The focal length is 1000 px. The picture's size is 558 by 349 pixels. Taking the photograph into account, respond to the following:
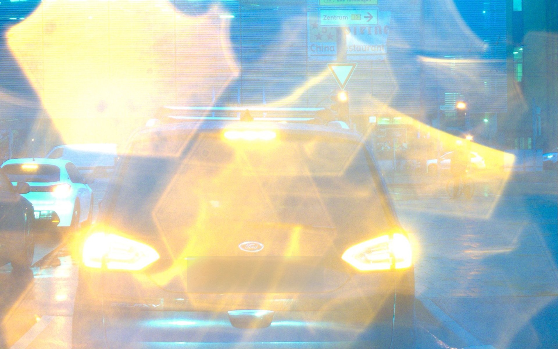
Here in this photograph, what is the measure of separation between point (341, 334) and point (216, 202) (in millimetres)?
848

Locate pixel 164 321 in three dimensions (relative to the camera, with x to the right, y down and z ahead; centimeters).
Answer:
(-54, 71, 476)

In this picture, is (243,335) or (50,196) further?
(50,196)

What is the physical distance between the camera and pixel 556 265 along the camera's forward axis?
12.7 metres

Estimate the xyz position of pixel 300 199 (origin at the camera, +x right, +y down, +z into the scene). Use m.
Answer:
(0.11, 0.14, 4.68)

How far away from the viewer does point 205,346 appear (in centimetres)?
467

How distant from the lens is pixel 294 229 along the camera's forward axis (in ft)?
15.7

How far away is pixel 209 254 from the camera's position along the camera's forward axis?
4.71 meters

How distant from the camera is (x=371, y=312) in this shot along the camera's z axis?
4.67 meters

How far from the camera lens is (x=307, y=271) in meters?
4.72

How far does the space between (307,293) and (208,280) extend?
0.47 meters

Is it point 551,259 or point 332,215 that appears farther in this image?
point 551,259

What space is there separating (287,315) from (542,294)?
252 inches

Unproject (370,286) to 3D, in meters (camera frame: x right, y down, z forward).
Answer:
(0.44, 0.54, 4.70)

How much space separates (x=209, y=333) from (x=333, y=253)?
0.69 meters

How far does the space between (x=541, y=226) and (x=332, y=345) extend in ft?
44.9

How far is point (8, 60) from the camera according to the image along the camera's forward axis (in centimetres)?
2592

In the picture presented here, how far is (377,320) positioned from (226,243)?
804 mm

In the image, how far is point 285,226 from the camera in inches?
186

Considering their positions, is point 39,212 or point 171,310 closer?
point 171,310

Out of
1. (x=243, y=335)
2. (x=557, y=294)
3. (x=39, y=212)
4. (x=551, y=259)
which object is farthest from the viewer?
(x=39, y=212)

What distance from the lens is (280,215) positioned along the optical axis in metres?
4.74

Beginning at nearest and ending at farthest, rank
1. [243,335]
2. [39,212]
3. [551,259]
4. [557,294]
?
[243,335] → [557,294] → [551,259] → [39,212]
